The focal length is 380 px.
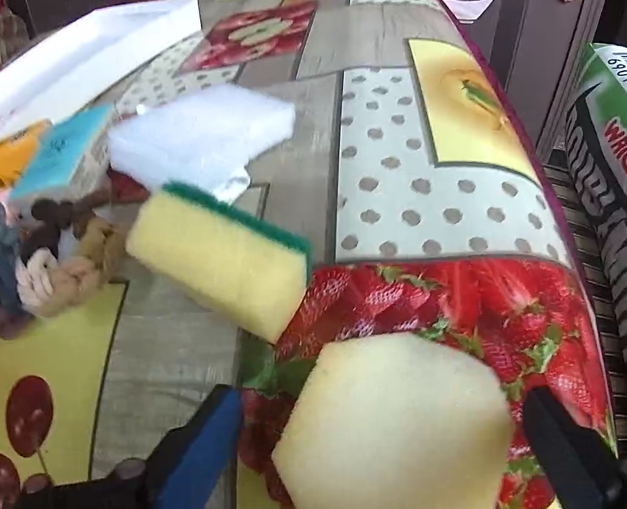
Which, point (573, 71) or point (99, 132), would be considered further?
point (573, 71)

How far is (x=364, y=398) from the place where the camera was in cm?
9.5

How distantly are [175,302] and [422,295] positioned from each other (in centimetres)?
10.5

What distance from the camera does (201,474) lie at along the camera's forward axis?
0.259ft

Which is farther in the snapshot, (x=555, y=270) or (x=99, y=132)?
(x=99, y=132)

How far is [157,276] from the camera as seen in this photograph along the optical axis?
0.563 feet

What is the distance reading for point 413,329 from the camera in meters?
0.129

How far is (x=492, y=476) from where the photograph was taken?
3.08 inches

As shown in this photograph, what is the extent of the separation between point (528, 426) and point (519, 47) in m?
0.985

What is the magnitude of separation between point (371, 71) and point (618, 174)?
0.278 metres

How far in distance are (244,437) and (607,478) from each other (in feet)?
0.366

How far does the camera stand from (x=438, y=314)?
131 millimetres

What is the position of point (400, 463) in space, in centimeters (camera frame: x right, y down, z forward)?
(2.0, 5.2, 8.2)

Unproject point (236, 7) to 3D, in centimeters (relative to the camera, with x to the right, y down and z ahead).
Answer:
(-11.5, -32.2, 41.9)

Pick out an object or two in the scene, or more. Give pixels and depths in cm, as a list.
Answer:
- pale sponge (392, 440): 8.7 cm

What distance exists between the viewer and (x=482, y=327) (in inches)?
4.94

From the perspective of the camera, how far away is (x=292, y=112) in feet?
0.630

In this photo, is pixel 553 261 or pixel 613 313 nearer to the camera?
pixel 553 261
